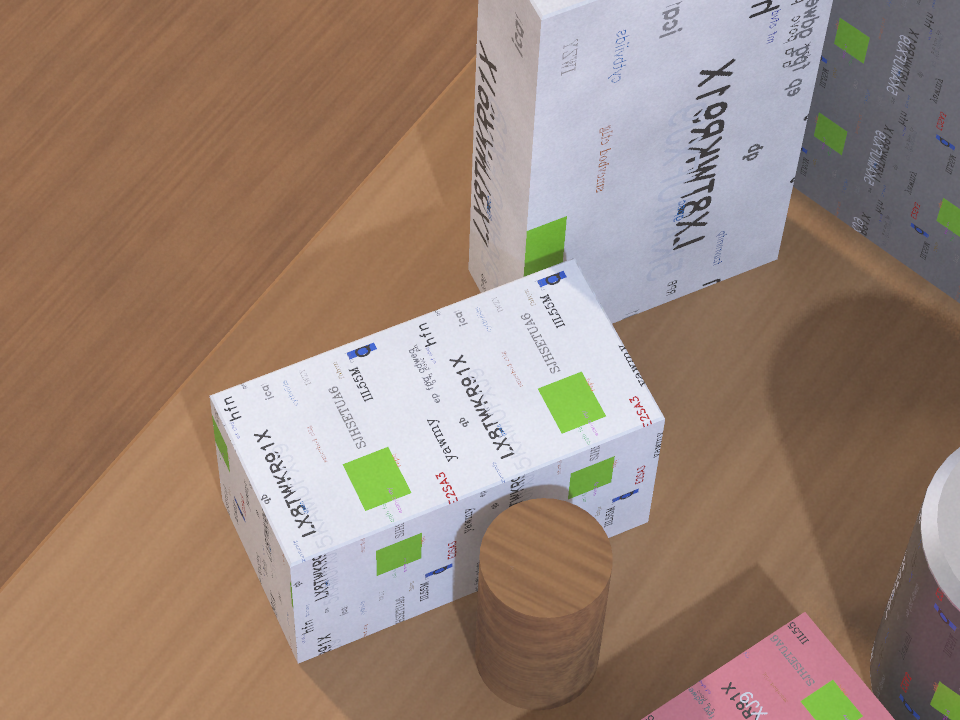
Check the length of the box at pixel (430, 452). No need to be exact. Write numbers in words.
six inches
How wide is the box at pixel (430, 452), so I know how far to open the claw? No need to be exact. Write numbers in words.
three inches
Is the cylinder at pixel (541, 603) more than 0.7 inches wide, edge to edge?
yes
